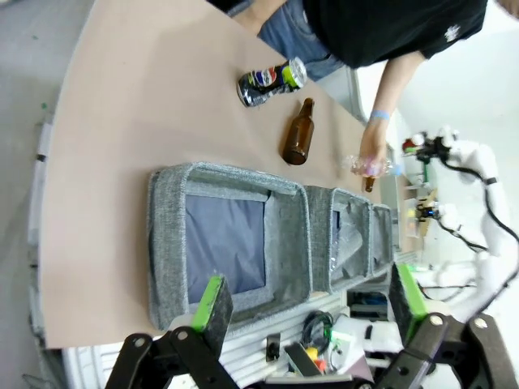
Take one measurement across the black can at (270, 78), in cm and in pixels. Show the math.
True size ≈ 5.1 cm
Endpoints: (267, 68), (276, 94)
Size in pixels = √((276 − 267)² + (94 − 68)²) = 28 px
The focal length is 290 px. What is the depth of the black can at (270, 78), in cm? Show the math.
Distance = focal length × true size / size in pixels = 290 × 5.1 / 28 = 52.8 cm
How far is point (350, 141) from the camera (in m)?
0.982
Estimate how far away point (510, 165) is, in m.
2.455
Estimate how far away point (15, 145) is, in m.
0.818
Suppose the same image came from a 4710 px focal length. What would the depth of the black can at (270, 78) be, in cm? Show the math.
Distance = focal length × true size / size in pixels = 4710 × 5.1 / 28 = 857.9 cm
